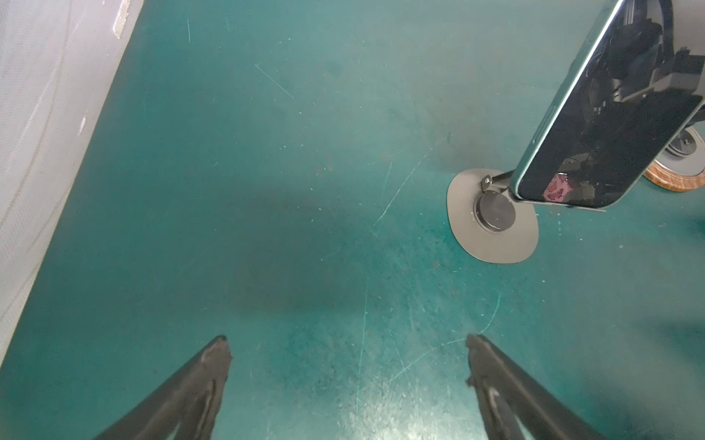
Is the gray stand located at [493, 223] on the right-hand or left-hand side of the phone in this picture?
left

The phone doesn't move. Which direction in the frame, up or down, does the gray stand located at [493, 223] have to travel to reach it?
up

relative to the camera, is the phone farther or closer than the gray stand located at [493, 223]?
closer

